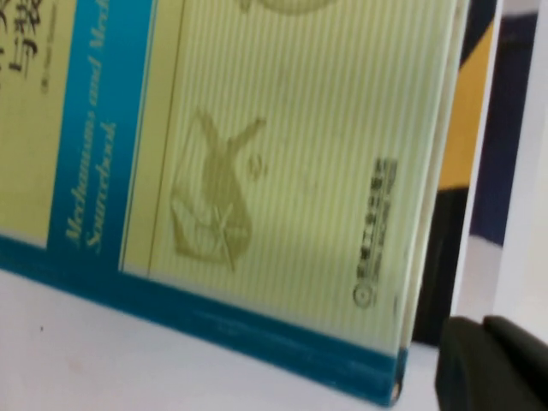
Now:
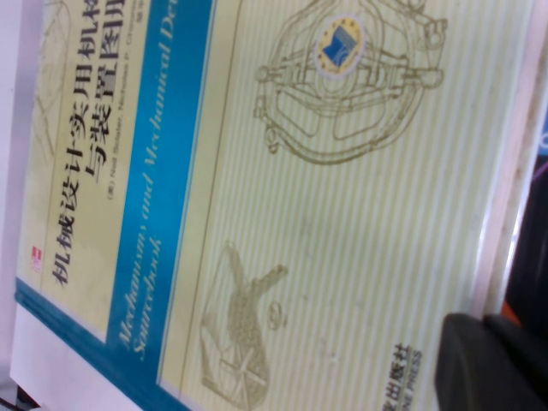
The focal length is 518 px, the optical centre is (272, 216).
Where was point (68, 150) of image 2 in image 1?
out of view
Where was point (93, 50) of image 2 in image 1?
out of view
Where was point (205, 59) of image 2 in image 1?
out of view
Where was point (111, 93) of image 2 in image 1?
out of view
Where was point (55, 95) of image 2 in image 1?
out of view
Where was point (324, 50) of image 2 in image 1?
out of view
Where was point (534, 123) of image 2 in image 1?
out of view
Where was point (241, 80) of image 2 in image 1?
out of view
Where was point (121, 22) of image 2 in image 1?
out of view
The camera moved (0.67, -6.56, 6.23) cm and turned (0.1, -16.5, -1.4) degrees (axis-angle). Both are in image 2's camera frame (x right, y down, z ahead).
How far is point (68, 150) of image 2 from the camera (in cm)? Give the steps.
Match in image 1: out of view, so can't triangulate
Depth: about 23.9 cm
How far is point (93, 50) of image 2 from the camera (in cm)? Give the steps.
Match in image 1: out of view, so can't triangulate
Depth: about 22.5 cm
